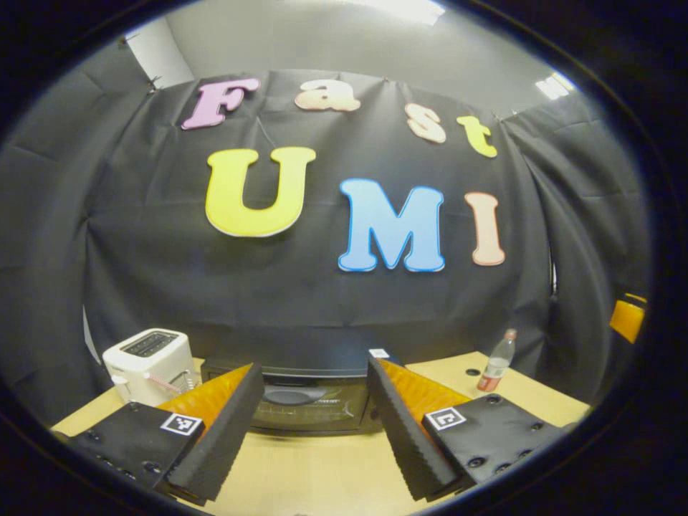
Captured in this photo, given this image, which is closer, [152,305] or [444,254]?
[152,305]

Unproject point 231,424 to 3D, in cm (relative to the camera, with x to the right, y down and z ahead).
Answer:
(-4.6, 8.7, 6.8)

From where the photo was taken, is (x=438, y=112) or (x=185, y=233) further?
(x=438, y=112)

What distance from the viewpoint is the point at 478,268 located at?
80.8cm

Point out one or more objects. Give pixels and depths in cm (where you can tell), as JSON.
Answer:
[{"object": "white toaster", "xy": [148, 364], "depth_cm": 25.9}, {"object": "red label", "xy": [490, 383]}, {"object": "wooden table", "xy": [314, 466]}, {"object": "black electric oven", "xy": [307, 403]}]

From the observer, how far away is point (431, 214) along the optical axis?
30.78 inches

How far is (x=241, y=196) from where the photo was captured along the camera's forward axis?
64.9 centimetres

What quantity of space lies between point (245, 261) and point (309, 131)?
580 millimetres

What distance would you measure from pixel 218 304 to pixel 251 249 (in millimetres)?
220

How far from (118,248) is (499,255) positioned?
1485 mm

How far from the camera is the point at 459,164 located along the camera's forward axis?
2.815ft

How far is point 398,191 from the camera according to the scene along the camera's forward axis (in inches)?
30.14

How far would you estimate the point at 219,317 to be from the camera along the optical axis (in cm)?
60.7

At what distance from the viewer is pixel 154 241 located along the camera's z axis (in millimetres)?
555

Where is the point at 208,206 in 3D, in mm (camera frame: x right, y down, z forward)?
(-416, -190, 608)

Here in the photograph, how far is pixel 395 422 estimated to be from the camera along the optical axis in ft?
0.257

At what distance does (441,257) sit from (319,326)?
1.618 feet
